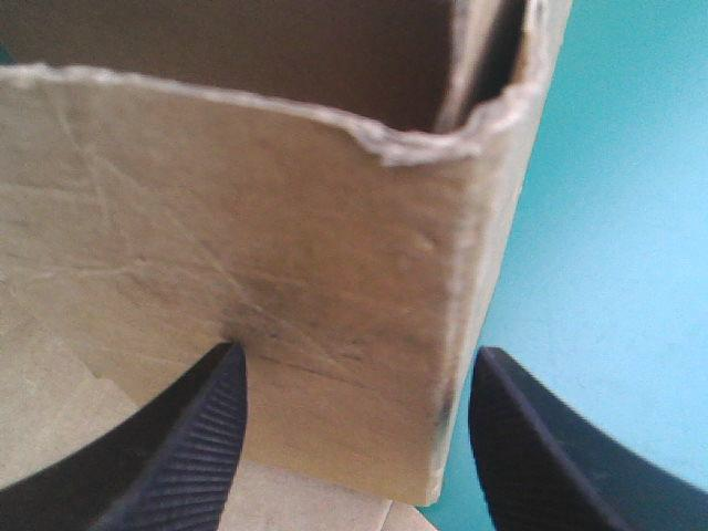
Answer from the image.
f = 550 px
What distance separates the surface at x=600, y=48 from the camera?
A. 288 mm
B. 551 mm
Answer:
A
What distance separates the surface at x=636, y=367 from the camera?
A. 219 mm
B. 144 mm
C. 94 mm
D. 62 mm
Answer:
A
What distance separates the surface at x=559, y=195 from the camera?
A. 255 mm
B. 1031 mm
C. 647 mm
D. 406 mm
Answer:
A
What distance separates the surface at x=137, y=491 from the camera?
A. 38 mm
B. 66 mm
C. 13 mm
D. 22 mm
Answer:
B
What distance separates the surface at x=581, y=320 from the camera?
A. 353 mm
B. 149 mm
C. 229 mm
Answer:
C
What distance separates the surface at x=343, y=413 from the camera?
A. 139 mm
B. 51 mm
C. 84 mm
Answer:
A
